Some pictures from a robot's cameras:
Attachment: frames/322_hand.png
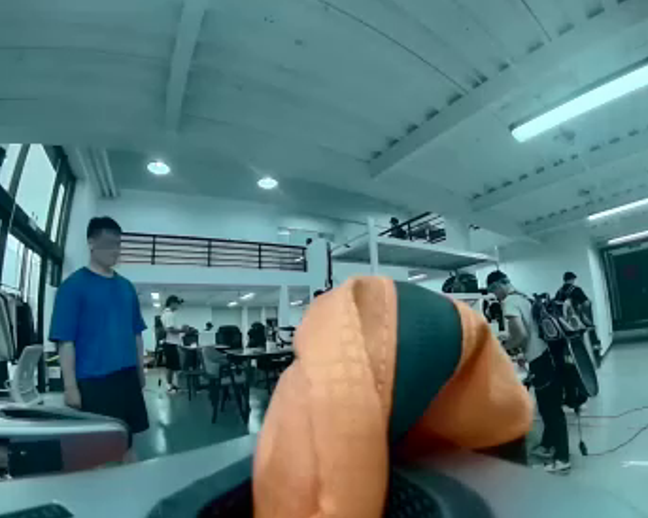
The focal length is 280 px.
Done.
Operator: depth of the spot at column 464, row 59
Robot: ~5.4 ft.
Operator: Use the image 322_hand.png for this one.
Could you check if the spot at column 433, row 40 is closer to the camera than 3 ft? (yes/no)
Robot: No.
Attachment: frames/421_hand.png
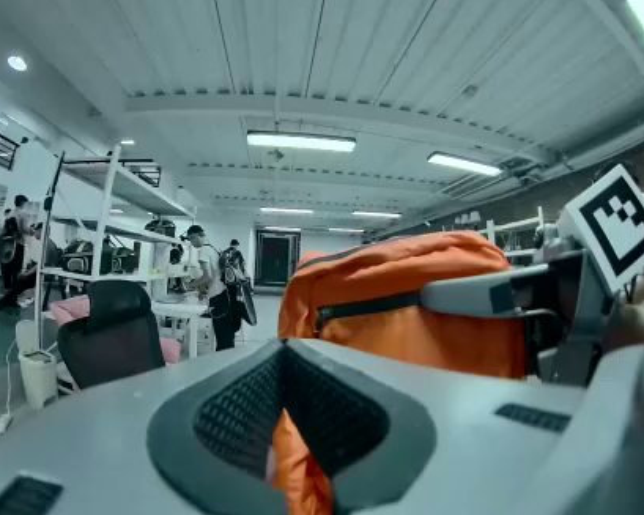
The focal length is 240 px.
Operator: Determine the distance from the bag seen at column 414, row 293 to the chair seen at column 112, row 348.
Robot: ~3.4 ft.
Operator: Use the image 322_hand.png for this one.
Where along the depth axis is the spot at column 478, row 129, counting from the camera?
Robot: ~7.9 ft.
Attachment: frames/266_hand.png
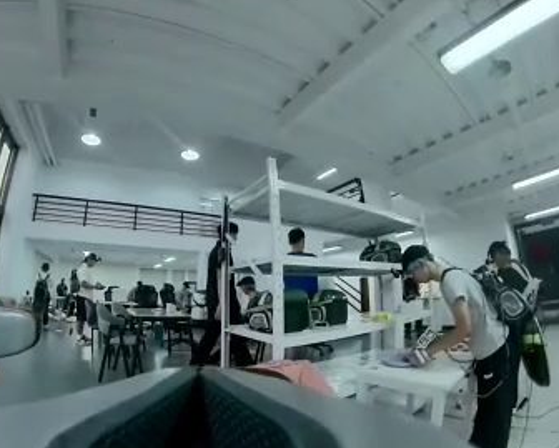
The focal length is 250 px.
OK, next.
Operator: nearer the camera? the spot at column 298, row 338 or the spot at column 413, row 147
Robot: The spot at column 298, row 338.
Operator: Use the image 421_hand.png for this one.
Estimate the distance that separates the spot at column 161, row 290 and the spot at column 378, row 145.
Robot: ~12.4 ft.
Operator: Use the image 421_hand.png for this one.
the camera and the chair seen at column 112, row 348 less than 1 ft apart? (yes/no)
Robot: No.
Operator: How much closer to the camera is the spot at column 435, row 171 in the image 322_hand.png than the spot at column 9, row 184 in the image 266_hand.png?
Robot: 2.0 ft.
